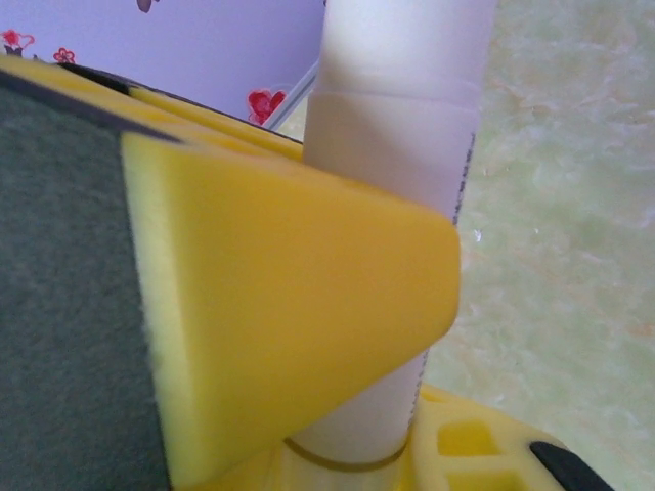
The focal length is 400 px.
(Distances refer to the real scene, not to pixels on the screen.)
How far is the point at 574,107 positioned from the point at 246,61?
0.417m

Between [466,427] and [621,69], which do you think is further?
[621,69]

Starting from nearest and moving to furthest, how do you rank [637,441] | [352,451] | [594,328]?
[352,451] < [637,441] < [594,328]

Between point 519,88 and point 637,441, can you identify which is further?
point 519,88

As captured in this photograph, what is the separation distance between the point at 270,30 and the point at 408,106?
0.581 metres

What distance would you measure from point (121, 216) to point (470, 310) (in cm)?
33.0

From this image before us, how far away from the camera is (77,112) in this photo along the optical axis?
3.0 centimetres

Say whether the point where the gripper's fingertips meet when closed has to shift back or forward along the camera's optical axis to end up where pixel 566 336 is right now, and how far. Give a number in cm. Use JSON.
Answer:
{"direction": "forward", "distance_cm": 19.5}

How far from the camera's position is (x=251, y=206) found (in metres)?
0.033

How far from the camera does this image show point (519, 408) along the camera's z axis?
0.943 ft

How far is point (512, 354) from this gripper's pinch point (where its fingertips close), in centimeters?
25.4

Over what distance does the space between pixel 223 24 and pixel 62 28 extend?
180mm

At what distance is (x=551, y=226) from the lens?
12.53 inches

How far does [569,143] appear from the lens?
33.3 cm

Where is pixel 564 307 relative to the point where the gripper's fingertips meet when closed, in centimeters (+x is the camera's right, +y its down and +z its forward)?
(17.3, 0.9, 20.2)

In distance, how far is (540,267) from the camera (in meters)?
0.312

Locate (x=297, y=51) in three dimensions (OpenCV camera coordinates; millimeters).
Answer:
(-49, -289, 588)

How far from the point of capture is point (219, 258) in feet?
0.104

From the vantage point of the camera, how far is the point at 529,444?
0.205 feet

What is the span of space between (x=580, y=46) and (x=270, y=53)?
1.274 feet

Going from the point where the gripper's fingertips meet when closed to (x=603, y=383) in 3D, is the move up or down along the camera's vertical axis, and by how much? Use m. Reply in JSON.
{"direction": "down", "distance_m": 0.056}

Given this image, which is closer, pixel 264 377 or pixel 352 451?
pixel 264 377

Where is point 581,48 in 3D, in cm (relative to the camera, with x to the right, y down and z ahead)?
(22.7, -17.9, 35.6)

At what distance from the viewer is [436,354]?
1.084 feet

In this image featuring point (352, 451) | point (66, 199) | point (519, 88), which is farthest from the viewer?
point (519, 88)

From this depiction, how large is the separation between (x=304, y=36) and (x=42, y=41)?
0.325 m

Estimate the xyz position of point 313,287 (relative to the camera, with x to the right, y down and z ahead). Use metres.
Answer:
(-0.002, 0.004, 0.036)
